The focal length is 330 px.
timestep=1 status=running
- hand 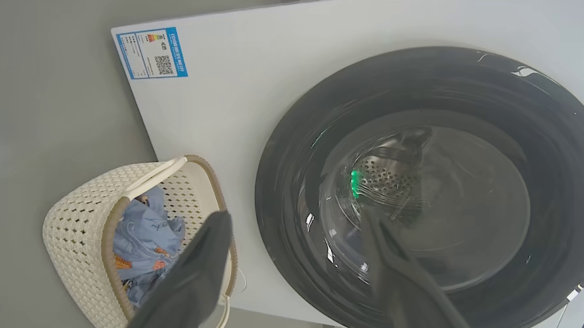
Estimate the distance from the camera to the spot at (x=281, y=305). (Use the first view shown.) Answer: 0.670 m
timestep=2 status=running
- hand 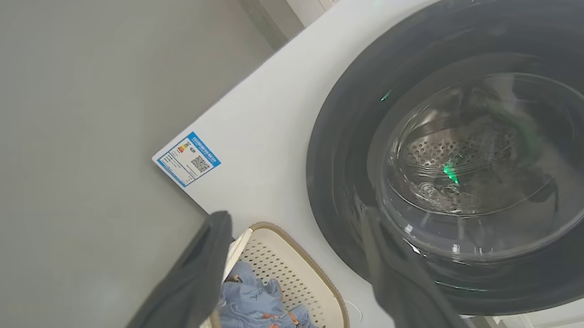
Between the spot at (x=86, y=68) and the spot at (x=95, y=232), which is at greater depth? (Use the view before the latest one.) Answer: the spot at (x=86, y=68)
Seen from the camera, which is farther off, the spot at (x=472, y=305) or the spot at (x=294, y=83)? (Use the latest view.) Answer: the spot at (x=472, y=305)
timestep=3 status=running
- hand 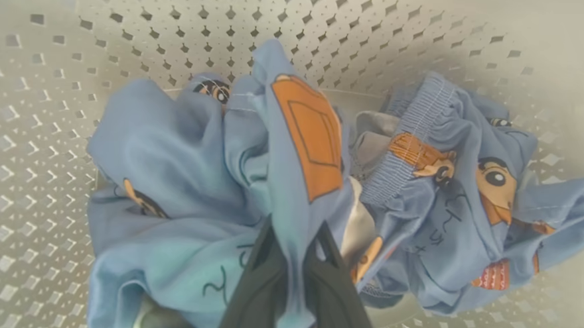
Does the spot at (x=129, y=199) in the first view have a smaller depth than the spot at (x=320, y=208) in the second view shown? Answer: yes
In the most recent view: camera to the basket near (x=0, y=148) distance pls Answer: 0.120 m
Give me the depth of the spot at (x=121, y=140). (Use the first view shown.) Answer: 0.518 m
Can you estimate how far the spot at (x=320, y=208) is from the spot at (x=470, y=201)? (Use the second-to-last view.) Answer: 0.238 m
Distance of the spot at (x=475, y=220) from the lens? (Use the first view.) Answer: 0.476 m
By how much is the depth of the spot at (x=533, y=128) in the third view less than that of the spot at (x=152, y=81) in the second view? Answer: 0.492 m
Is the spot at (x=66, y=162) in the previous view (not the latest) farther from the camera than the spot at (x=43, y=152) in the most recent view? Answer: yes
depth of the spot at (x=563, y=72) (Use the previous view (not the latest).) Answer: 0.333 m
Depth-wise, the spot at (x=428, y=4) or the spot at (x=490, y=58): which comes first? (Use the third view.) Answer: the spot at (x=428, y=4)
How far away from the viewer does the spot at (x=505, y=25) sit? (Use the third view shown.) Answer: 0.132 m
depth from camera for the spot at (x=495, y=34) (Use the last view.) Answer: 0.138 m
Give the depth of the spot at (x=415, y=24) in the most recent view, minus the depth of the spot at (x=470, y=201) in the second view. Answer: -0.366 m
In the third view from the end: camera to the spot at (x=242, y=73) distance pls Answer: 0.433 m
